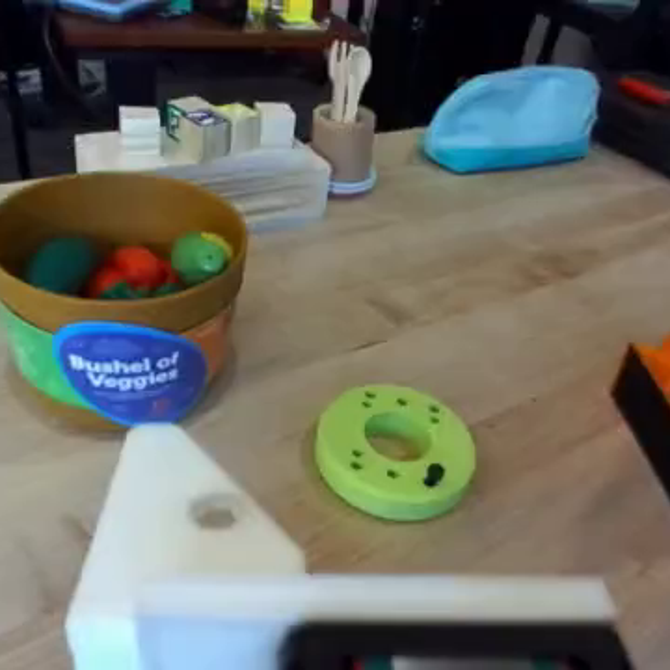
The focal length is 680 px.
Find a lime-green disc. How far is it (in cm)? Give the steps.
Pixel: (406, 484)
Opposite edges: (315, 453), (473, 453)
Size in the image = 473 - 315 = 158 px
Physical size ≈ 8.7 cm
Distance from the camera = focal length × physical size / size in the image = 680 × 8.7 / 158 = 37.4 cm
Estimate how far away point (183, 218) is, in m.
0.417
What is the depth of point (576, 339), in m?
0.506
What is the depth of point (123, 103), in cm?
151.3
